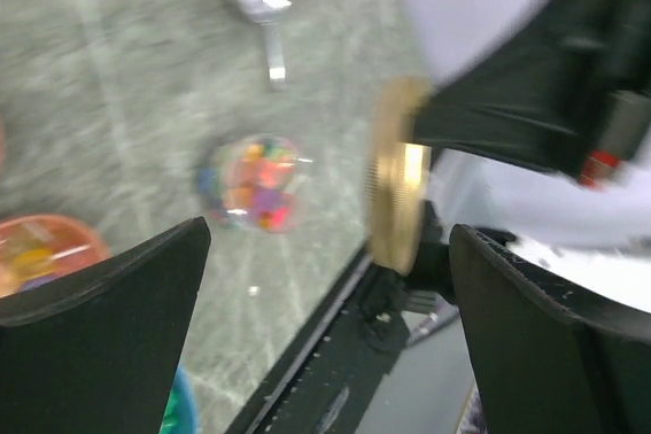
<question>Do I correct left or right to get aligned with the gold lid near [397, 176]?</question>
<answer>Right</answer>
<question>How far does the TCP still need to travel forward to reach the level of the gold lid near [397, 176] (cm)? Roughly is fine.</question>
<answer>5cm</answer>
